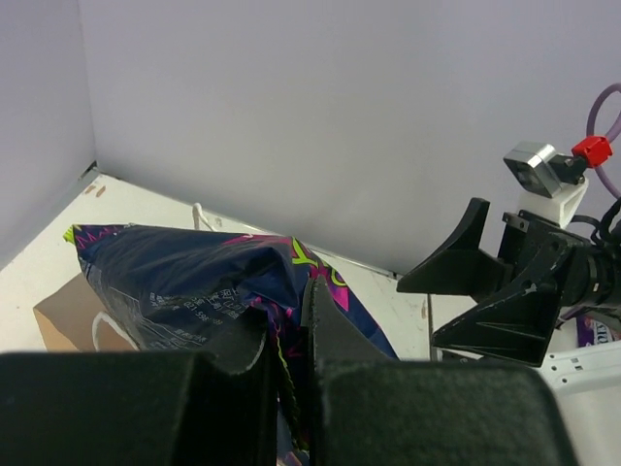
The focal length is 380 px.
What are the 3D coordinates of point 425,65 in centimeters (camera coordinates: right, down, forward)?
(16.2, -25.4, 56.0)

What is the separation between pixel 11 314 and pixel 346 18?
625 mm

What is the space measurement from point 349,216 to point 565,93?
0.412 m

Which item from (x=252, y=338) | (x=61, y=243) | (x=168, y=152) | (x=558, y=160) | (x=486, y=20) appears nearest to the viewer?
(x=252, y=338)

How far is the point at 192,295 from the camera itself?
0.447 ft

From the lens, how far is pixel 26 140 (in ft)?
1.824

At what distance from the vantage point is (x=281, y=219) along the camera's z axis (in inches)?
31.70

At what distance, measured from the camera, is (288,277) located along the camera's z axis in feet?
0.408

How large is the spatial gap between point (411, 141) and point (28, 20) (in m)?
0.574

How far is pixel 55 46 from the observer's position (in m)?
0.553

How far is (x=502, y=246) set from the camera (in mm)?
366

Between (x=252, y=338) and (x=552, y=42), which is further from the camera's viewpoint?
(x=552, y=42)

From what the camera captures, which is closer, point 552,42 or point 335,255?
point 552,42

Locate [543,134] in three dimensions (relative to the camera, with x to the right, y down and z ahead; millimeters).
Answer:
(366, -164, 604)

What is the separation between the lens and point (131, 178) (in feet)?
2.594

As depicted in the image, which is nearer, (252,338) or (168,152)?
(252,338)

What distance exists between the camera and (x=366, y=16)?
0.529 metres

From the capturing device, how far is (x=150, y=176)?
2.555 feet

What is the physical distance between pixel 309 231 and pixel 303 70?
1.107ft

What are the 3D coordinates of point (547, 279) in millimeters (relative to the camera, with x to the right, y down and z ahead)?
(164, 30, 266)

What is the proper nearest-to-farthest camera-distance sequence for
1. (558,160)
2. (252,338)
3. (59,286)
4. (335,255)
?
(252,338)
(558,160)
(59,286)
(335,255)

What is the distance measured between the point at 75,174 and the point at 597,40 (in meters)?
0.871

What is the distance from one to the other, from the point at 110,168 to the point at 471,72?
0.704 m
